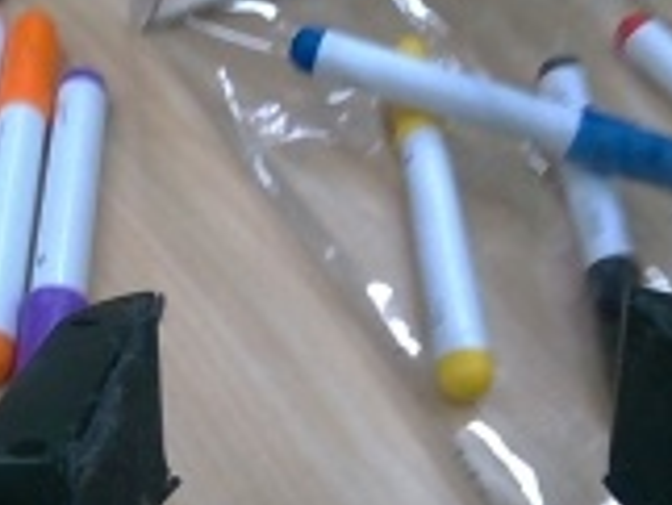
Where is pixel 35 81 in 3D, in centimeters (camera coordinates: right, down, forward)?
(-9.1, -5.2, 27.5)

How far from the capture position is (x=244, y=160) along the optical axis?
287 millimetres

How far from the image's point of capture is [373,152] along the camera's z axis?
0.297m

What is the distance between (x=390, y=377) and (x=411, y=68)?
9.5 cm

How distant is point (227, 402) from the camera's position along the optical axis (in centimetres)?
23.3

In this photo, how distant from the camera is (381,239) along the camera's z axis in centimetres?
27.4

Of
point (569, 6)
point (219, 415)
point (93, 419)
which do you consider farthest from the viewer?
point (569, 6)

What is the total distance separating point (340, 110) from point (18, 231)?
0.380ft

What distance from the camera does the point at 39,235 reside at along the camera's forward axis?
242mm

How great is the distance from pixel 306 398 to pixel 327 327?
2.4cm

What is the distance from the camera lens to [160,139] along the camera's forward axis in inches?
11.34

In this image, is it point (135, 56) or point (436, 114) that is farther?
point (135, 56)

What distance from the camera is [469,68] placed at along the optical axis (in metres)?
0.329

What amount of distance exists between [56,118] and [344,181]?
89mm

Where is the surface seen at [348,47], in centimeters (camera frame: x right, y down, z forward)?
(0.4, -6.2, 27.9)

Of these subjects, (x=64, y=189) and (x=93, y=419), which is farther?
(x=64, y=189)

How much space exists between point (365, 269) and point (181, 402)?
68 mm

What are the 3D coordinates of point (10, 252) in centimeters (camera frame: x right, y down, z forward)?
(-8.5, 0.0, 23.6)

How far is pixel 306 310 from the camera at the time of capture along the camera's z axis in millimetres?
254

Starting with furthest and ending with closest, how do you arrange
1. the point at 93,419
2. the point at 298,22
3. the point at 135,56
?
the point at 298,22 > the point at 135,56 > the point at 93,419

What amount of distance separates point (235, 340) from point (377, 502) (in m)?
0.058

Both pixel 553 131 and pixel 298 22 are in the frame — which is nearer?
pixel 553 131

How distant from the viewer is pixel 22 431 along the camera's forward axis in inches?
2.84
